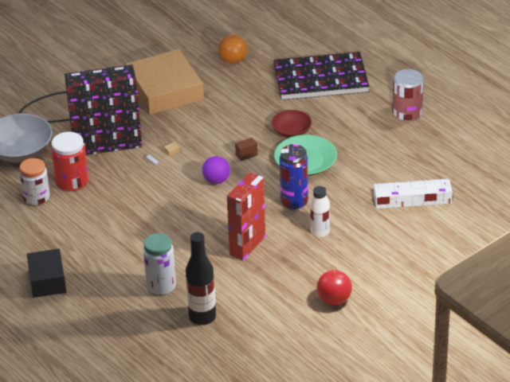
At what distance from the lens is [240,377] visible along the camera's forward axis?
3840mm

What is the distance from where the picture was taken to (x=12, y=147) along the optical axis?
4.45 metres

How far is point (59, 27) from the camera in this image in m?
4.84

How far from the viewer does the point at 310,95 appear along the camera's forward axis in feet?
15.00

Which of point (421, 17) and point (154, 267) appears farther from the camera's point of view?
point (421, 17)

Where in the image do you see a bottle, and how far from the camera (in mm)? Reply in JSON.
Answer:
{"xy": [200, 283], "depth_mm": 3883}

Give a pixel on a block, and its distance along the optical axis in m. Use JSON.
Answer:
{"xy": [246, 149], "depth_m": 4.374}

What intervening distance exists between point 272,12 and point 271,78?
11.60 inches

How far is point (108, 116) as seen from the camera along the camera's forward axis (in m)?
4.36

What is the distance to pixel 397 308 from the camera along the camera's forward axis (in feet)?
13.08

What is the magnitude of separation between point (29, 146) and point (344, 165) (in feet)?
2.53

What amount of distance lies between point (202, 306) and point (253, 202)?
0.28 metres

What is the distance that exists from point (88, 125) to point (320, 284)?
76.4 centimetres

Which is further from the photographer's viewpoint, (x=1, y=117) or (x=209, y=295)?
(x=1, y=117)

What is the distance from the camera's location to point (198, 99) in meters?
4.58

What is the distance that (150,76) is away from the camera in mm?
4576

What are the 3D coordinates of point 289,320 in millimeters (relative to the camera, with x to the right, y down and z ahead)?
(75, 282, 3967)

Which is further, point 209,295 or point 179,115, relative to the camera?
point 179,115

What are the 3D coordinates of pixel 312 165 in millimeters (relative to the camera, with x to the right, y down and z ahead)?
(138, -62, 4364)
